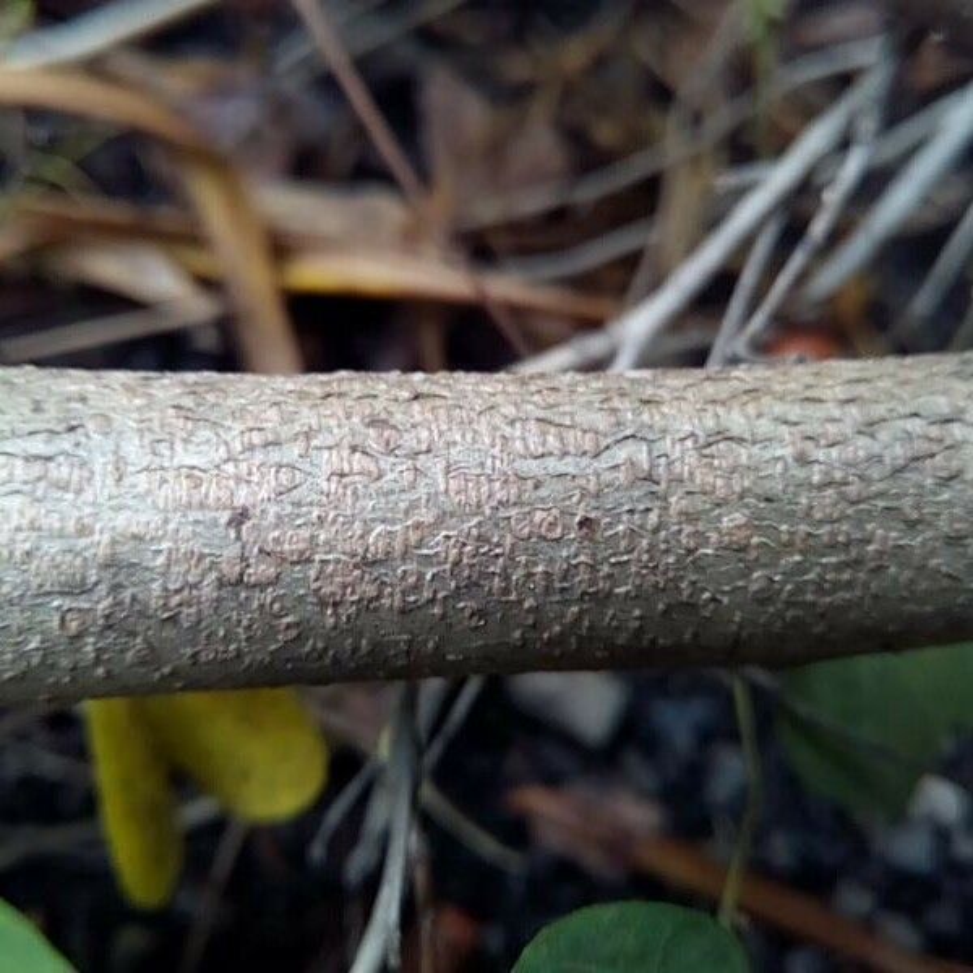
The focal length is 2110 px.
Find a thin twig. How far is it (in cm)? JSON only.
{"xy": [670, 154], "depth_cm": 34.0}
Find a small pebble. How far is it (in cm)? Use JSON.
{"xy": [573, 702], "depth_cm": 30.5}
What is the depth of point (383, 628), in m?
0.20
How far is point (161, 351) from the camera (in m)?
0.32
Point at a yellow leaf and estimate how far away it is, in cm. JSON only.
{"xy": [135, 801], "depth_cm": 23.8}
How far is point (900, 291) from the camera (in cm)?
33.9
